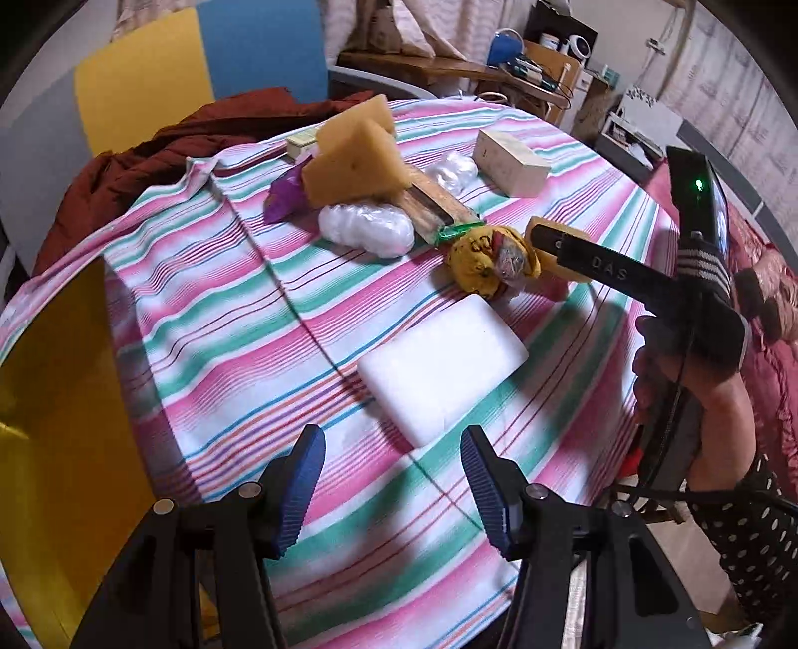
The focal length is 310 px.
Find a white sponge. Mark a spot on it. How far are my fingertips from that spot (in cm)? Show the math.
Where the fingertips would meet: pixel (391, 428), depth ≈ 13.1 cm
White sponge: pixel (442, 366), depth ≈ 16.9 cm
Ahead = object depth - fingertip depth = 16.9 - 13.1 = 3.8 cm
Right of the fingertips ≈ 2.8 cm
Down from the fingertips ≈ -2.5 cm
Total distance = sqrt(ahead^2 + right^2 + down^2) = sqrt(3.8^2 + 2.8^2 + (-2.5)^2) = 5.3 cm
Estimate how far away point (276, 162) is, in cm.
31.1
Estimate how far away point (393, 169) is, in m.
0.201
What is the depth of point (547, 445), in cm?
17.9
